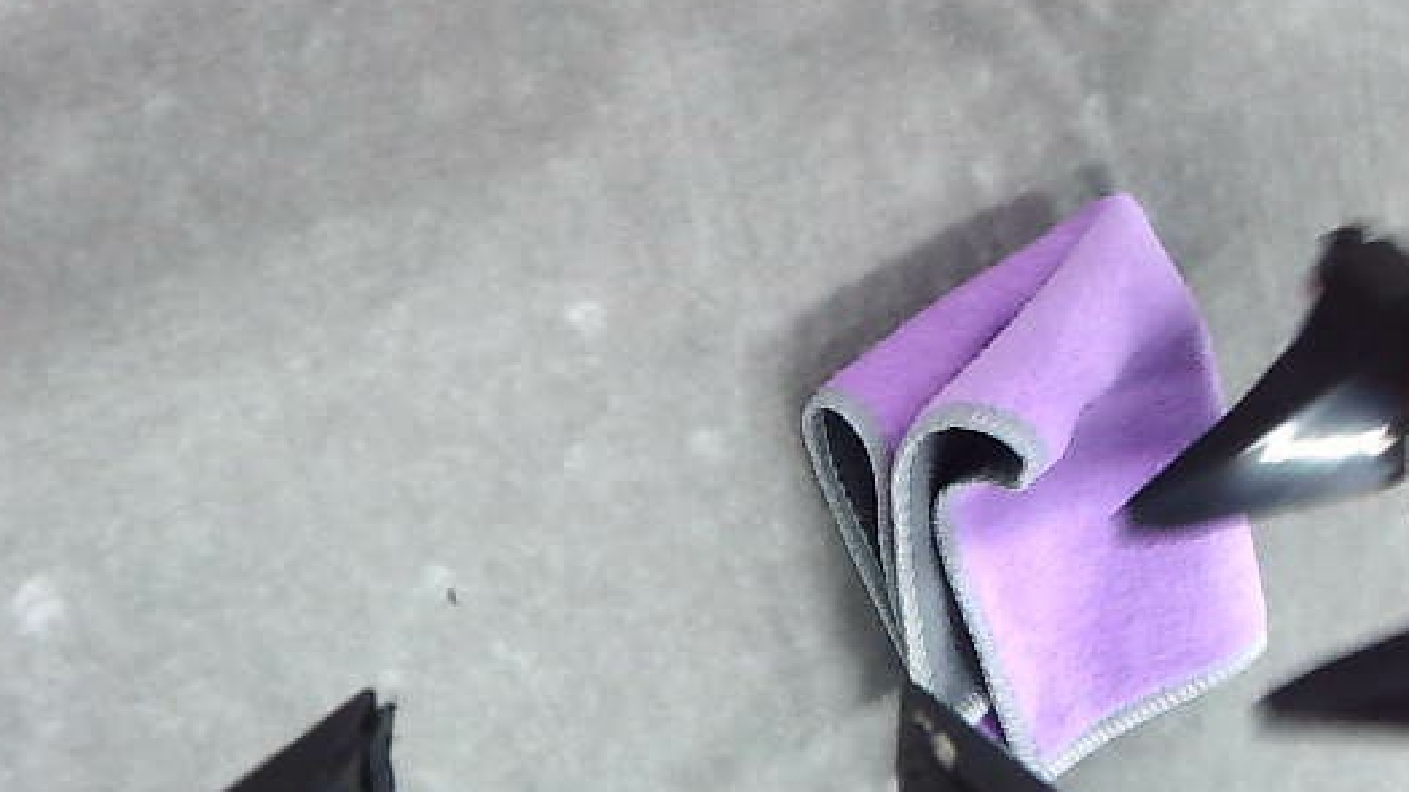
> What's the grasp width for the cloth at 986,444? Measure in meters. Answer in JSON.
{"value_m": 0.108}
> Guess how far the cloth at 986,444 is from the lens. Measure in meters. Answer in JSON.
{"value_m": 0.297}
